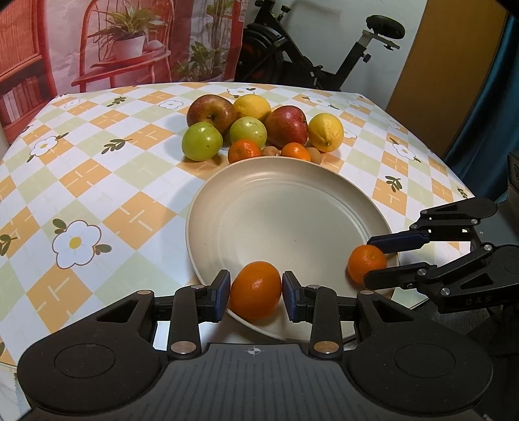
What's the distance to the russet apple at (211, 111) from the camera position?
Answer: 28.2 centimeters from the camera.
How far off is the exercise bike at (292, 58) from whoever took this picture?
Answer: That's 113.5 centimeters.
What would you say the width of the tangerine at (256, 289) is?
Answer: I'd estimate 3.3 centimeters.
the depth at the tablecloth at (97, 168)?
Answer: Around 25.2 centimeters.
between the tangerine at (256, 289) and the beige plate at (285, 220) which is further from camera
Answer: It's the beige plate.
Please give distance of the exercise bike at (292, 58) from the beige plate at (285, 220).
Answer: Roughly 128.2 centimeters in a straight line.
